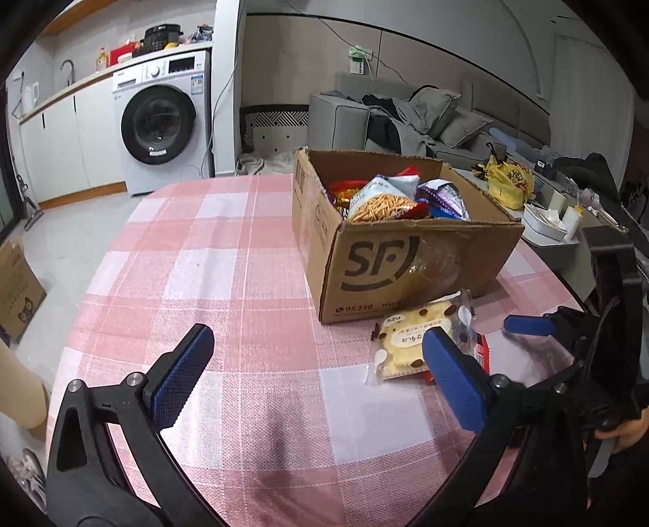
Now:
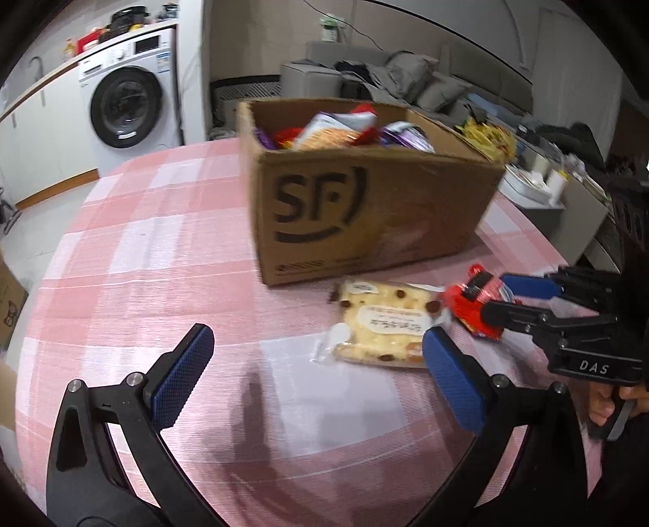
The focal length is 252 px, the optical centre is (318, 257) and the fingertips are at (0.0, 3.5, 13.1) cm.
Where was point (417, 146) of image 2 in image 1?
[453, 204]
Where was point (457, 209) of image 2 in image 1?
[480, 264]
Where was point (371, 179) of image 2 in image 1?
[421, 244]
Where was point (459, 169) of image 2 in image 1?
[488, 232]
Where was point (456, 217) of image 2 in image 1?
[482, 269]
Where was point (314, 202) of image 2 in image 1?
[376, 261]
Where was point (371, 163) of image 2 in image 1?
[423, 232]
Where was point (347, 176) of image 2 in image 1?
[404, 242]
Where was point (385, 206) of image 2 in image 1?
[428, 263]
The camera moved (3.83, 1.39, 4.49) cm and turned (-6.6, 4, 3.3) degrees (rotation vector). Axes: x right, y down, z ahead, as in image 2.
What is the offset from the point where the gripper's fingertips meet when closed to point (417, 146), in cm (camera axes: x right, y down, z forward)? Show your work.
Same point in image 1: (453, 204)
Lens distortion: too large to triangulate
Estimated depth ≈ 24.9 cm
Right of the camera ≈ 11.3 cm
Down from the camera ≈ -12.6 cm
From the fingertips = (right, down, depth) - fingertips = (11.3, -12.6, 24.9) - (0.0, 3.5, 13.1) = (11.3, -16.1, 11.8) cm
If I closed now, would that point be between the fingertips? no
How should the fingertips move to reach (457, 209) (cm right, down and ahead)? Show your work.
Same point in image 1: (480, 264)
Lens distortion: too large to triangulate
Estimated depth ≈ 23.3 cm
Right of the camera ≈ 14.7 cm
Down from the camera ≈ -5.0 cm
From the fingertips = (right, down, depth) - fingertips = (14.7, -5.0, 23.3) - (0.0, 3.5, 13.1) = (14.7, -8.5, 10.2) cm
If I closed now, would that point be between the fingertips? no
